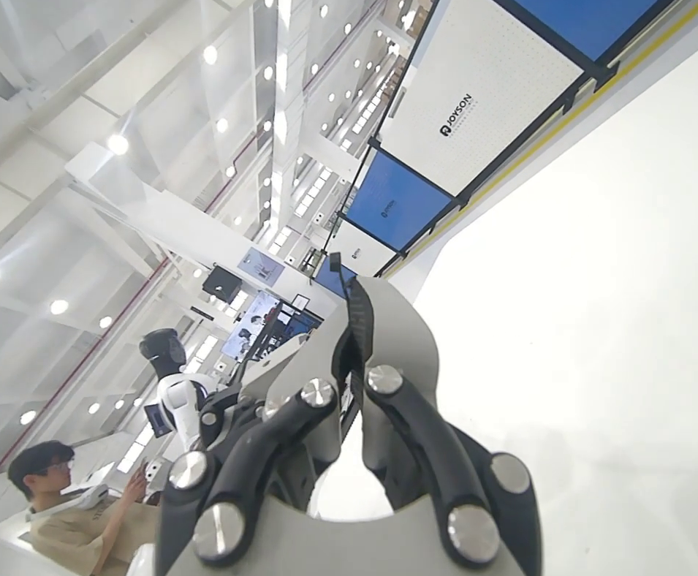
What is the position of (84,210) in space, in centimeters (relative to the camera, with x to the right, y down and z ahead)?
(-302.5, -88.8, 392.7)

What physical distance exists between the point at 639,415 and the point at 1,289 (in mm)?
4990

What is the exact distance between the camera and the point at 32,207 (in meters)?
3.02

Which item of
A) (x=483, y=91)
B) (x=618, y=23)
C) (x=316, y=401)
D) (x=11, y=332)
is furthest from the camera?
(x=11, y=332)

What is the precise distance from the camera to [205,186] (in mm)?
5449

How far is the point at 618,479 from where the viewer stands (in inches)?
6.54

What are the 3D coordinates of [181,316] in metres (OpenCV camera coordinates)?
(-2.912, 0.496, 5.934)

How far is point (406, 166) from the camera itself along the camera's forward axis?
318.3 cm

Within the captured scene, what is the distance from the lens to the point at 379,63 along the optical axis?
5.83 metres

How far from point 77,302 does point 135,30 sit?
10.854 ft

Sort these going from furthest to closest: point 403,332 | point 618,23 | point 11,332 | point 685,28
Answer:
point 11,332 → point 618,23 → point 685,28 → point 403,332

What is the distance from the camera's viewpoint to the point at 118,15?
10.862ft

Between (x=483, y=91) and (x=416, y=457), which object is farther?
(x=483, y=91)

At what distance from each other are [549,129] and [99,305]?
576.2 cm

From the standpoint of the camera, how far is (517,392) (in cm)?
27.2

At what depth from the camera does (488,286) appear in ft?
1.42

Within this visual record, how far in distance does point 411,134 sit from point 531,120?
0.94 m

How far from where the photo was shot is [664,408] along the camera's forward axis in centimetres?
16.6

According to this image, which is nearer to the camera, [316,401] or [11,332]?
[316,401]

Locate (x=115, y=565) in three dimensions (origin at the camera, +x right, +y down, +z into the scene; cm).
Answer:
(-97.8, 116.9, 134.0)

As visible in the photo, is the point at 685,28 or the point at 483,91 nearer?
the point at 685,28

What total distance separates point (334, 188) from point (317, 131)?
0.98 metres

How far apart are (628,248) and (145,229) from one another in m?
4.67
